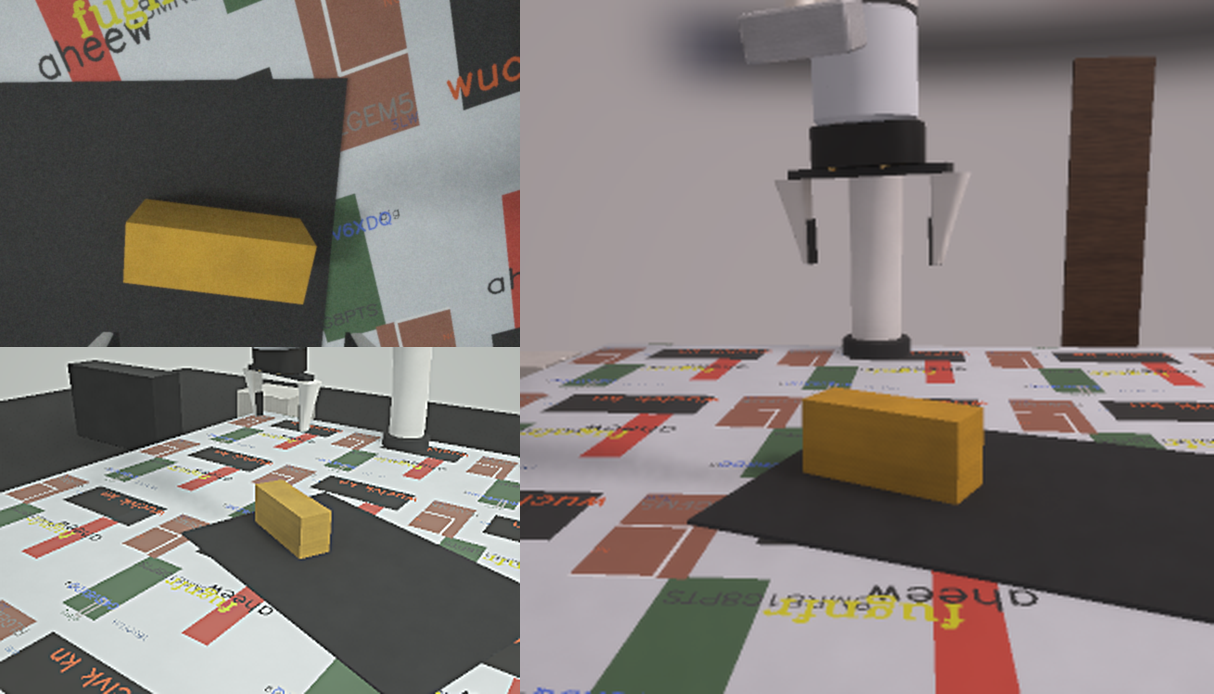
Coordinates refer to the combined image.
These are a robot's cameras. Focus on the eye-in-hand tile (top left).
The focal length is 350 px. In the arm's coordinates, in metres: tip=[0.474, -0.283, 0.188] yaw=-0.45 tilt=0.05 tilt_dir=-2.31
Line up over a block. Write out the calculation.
Block: at (218, 252)
Going straight down, the gripper lands at: (230, 244)
Error right in the image ≈ -0.007 m
Error up in the image ≈ -0.006 m
Image right, in the arm's axes = (cos(yaw), sin(yaw)) = (cos(-0.45), sin(-0.45)) = (0.900, -0.435)
Image up, in the arm's axes = (-sin(yaw), cos(yaw)) = (0.435, 0.900)
Move = error right × image right + error up × image up = -0.007 × (0.900, -0.435) + (-0.006) × (0.435, 0.900) = (-0.009, -0.002) m
Target = tip + move = (0.474, -0.283) + (-0.009, -0.002) = (0.465, -0.285) m
Length of the move = √((-0.009)² + (-0.002)²) = 0.009 m
Lined up before the move (within 0.02 m)? 0.009 < 0.02, so yes
